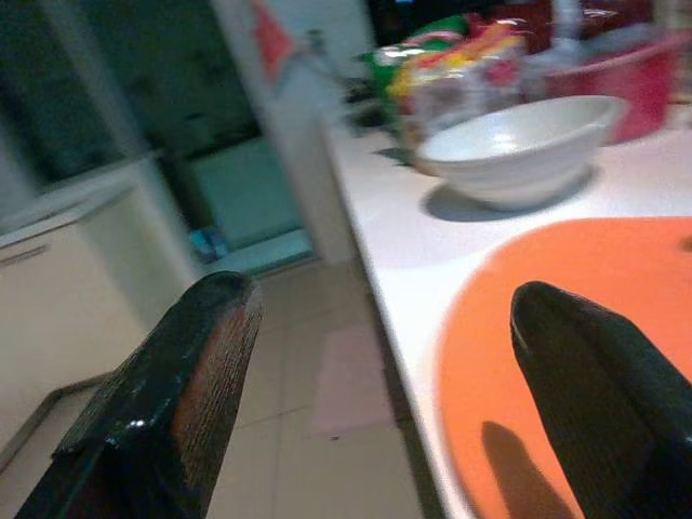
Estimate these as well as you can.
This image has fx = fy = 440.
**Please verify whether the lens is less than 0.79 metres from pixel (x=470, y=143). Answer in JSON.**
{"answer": true}

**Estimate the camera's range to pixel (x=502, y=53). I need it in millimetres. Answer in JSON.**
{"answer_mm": 483}

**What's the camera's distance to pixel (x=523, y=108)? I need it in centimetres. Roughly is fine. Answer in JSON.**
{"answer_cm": 43}

